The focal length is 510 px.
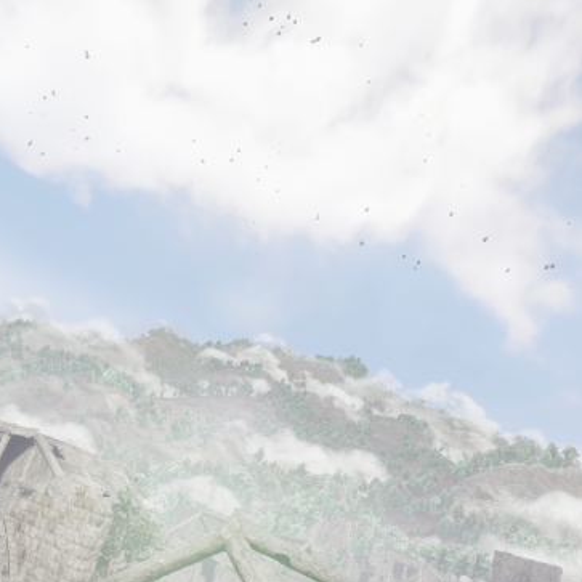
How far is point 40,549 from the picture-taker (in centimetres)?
1288

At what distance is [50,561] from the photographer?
12.6m

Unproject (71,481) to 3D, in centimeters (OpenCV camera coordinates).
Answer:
(-644, 566, 1376)

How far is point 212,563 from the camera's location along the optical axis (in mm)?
40814

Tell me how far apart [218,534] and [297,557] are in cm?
238

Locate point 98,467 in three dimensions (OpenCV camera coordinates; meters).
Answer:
(-13.08, 12.16, 32.19)

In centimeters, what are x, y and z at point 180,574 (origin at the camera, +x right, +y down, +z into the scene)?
(-924, 2381, 3895)

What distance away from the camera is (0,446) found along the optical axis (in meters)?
27.9

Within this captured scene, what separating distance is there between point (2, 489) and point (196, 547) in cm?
2635

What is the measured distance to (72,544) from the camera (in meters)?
12.7

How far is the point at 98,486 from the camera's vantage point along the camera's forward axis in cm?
1357

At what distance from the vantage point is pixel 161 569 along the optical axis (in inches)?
378

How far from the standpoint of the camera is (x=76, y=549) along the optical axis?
41.4 feet

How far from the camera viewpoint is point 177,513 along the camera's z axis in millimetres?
60197

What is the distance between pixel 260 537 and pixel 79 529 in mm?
6211

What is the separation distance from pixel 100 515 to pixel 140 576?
13.0ft
